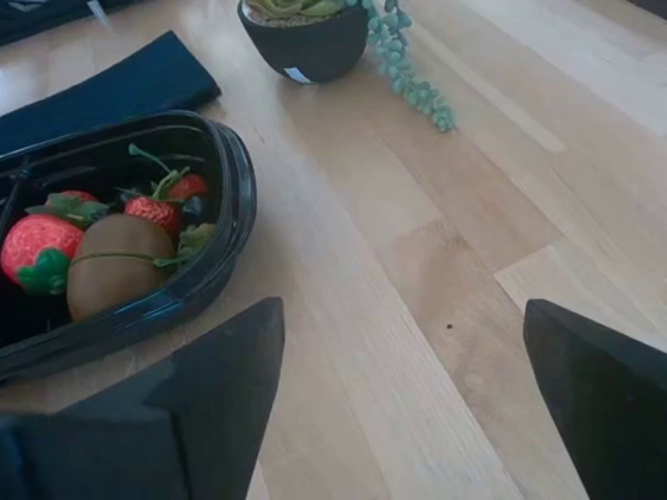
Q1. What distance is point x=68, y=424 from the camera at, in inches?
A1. 1.8 inches.

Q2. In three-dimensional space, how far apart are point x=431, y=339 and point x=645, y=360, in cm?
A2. 15.3 centimetres.

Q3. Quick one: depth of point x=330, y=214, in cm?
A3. 28.0 centimetres.

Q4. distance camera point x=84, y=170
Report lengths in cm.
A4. 30.3 centimetres.

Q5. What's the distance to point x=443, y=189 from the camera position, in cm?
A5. 27.0 centimetres.

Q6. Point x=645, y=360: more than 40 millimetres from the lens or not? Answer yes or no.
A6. Yes.

